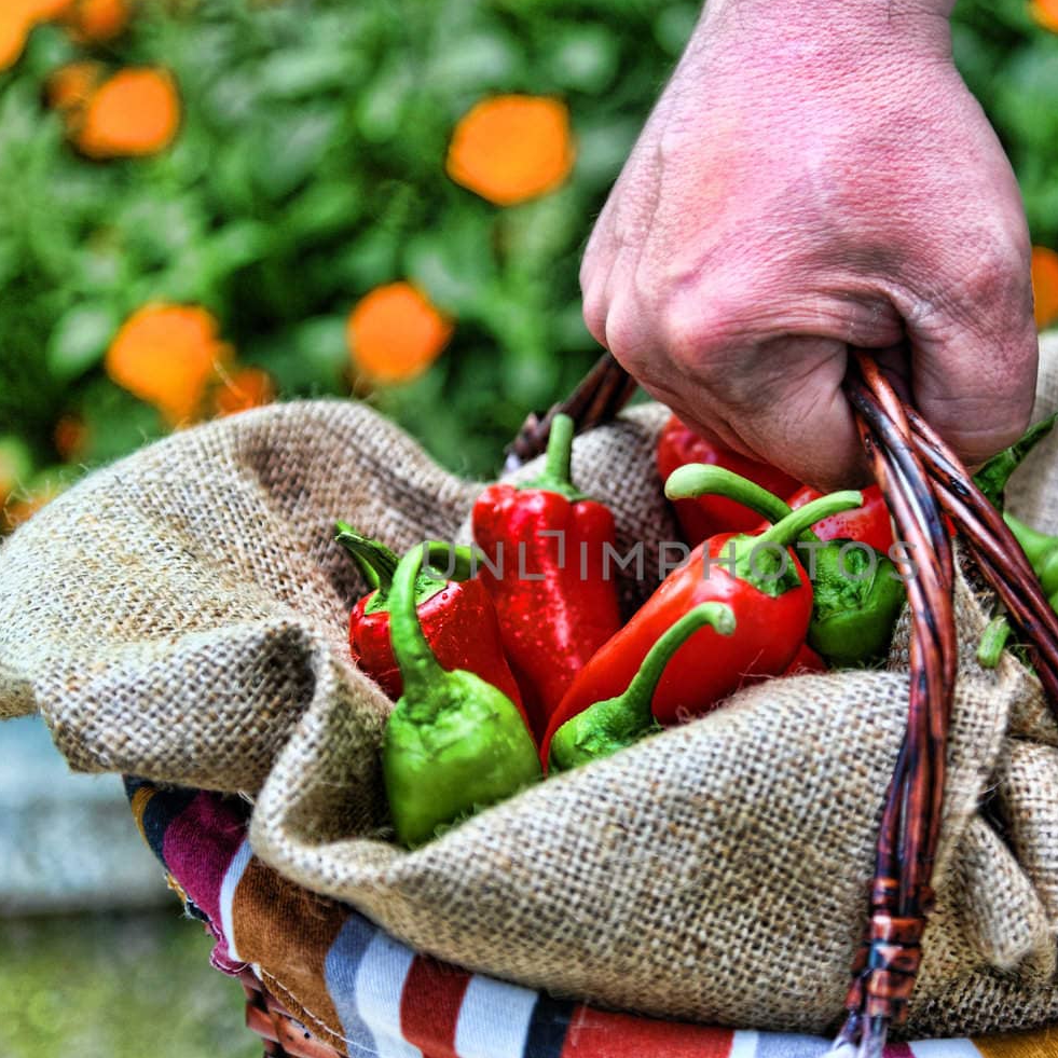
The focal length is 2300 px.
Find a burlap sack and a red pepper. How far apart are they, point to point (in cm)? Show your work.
Burlap sack: at (770, 770), depth ≈ 47.0 cm
Red pepper: at (548, 573), depth ≈ 57.6 cm
Offset in the image plane ≈ 6.5 cm
Depth offset = 57.6 − 47.0 = 10.6 cm
Total distance = √(offset in the image plane² + depth offset²) = √(6.5² + 10.6²) = 12.4 cm
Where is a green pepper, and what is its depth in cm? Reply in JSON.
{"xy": [447, 727], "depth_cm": 48.6}
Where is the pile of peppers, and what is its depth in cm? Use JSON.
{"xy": [750, 615], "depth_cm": 52.7}
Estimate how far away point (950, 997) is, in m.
0.486
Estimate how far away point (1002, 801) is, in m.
0.487
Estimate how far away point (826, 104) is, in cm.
48.9
